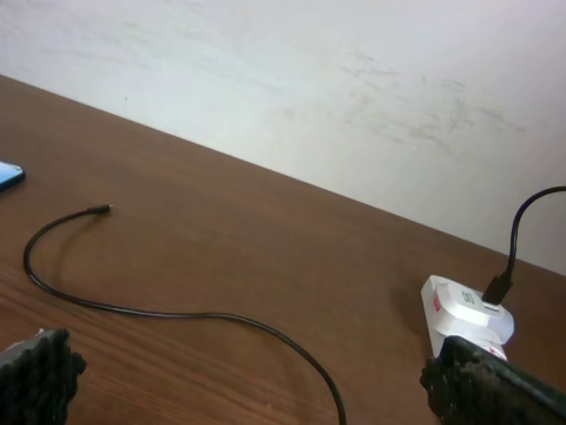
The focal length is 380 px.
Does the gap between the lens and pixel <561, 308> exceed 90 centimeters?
No.

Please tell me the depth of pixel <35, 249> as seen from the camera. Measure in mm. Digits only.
325

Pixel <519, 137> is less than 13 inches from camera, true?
No.

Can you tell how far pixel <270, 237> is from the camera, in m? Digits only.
0.461

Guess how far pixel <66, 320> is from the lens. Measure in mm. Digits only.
276

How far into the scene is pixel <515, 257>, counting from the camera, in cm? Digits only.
64.0

